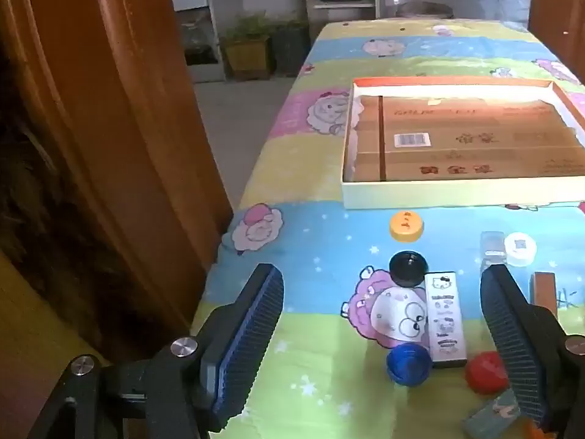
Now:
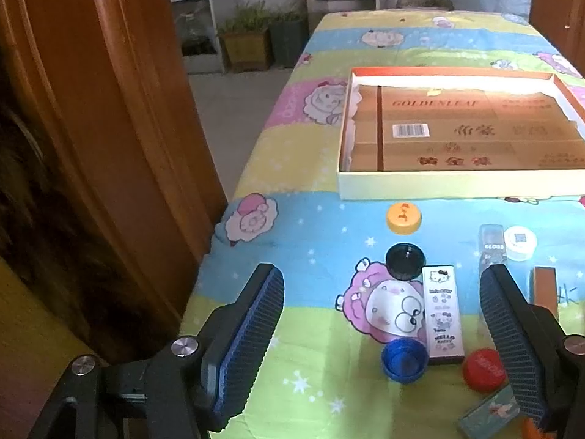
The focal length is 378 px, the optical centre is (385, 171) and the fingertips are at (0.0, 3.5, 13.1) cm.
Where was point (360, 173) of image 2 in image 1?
[363, 183]
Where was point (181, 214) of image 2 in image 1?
[189, 223]
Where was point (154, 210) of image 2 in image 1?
[163, 220]
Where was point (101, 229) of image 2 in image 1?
[111, 239]
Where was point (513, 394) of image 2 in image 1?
[514, 395]
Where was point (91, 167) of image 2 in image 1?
[101, 177]
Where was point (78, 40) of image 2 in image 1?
[86, 54]
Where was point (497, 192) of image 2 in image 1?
[497, 200]
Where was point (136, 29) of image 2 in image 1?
[142, 37]
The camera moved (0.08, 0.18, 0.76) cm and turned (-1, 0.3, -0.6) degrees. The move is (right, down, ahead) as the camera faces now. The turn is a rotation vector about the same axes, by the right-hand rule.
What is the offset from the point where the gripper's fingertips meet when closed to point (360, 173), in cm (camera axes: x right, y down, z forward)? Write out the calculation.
Match in image 1: (363, 183)
Lens distortion: small
Corrected for the turn = (363, 183) rotated by (1, -0.3, 0.6) degrees = (361, 176)
Disparity in y = 176 - 173 = 3 px, too small to triangulate
Estimated depth ≈ 33.1 cm
Right of the camera = (x - centre x) × depth / focal length = (360 - 385) × 33.1 / 378 = -2.2 cm
Down from the camera = (y - centre y) × depth / focal length = (173 - 171) × 33.1 / 378 = 0.2 cm
From the fingertips = (right, down, depth) - fingertips = (-2.2, 0.2, 33.1) - (0.0, 3.5, 13.1) = (-2.2, -3.3, 20.0) cm
Between the fingers? no
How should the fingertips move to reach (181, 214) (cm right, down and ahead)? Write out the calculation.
Match in image 1: (189, 223)
Lens distortion: too large to triangulate
Estimated depth ≈ 27.8 cm
Right of the camera ≈ -16.9 cm
Down from the camera ≈ 3.6 cm
From the fingertips = (right, down, depth) - fingertips = (-16.9, 3.6, 27.8) - (0.0, 3.5, 13.1) = (-16.9, 0.1, 14.7) cm
Between the fingers? no
